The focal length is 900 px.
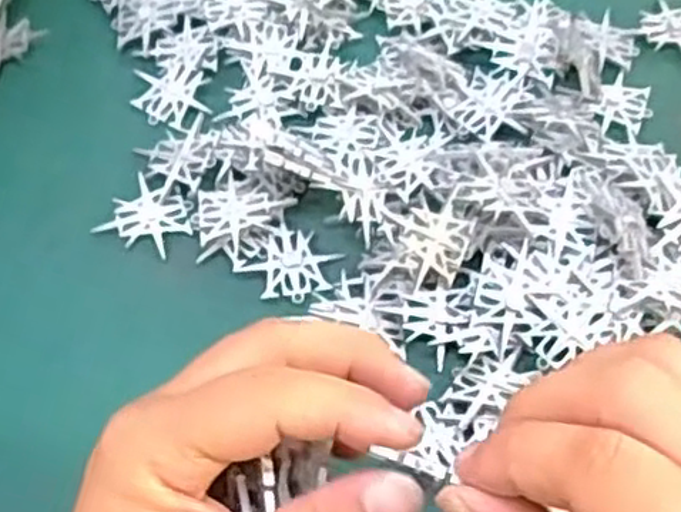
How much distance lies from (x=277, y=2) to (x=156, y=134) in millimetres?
87

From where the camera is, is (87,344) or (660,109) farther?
(660,109)

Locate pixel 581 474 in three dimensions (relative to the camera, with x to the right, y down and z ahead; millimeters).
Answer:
(51, 46, 187)

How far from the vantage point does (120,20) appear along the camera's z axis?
16.76 inches

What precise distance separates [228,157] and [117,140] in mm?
54

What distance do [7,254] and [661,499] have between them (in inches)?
11.09

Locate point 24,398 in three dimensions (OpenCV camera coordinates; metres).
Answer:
(-0.121, 0.055, 0.341)

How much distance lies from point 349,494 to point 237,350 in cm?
5.0

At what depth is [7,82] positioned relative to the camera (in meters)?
0.415

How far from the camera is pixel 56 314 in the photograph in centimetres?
35.6

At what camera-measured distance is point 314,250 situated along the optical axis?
36.5cm

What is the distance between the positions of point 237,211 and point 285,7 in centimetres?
11.4

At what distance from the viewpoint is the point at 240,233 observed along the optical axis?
36.1 cm

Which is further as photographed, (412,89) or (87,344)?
(412,89)

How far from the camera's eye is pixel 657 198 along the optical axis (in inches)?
14.09

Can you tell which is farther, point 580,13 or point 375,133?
point 580,13

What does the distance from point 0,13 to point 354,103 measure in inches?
6.93

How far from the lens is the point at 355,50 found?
0.419m

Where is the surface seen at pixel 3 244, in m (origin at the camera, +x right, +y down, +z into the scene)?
(-0.139, -0.004, 0.372)

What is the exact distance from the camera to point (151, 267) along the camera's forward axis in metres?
0.365

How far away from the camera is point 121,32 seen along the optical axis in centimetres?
42.2
